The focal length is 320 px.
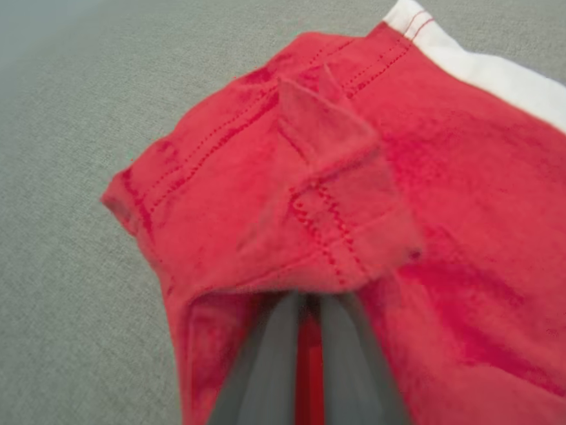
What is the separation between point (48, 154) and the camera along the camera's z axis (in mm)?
228

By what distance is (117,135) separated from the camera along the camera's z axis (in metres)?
0.220

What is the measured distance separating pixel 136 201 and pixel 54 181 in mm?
130

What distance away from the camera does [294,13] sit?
0.267 m

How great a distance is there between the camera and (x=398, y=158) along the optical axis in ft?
0.369

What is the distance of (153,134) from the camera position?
211 mm

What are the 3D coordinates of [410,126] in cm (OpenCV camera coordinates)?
(4.5, -3.1, 11.1)

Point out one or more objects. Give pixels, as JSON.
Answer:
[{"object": "garment", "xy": [401, 201]}]

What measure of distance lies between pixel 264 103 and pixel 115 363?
0.127 meters

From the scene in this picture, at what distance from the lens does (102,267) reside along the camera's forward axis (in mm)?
166

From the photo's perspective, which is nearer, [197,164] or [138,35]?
[197,164]

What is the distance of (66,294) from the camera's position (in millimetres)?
165

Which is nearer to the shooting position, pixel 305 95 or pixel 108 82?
pixel 305 95

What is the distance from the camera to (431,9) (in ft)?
0.766

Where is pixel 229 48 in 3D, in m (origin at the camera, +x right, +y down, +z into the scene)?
(-0.043, -0.130, 0.251)

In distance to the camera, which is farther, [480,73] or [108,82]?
[108,82]

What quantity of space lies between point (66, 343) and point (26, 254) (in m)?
0.069

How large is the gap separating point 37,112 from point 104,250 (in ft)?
0.578
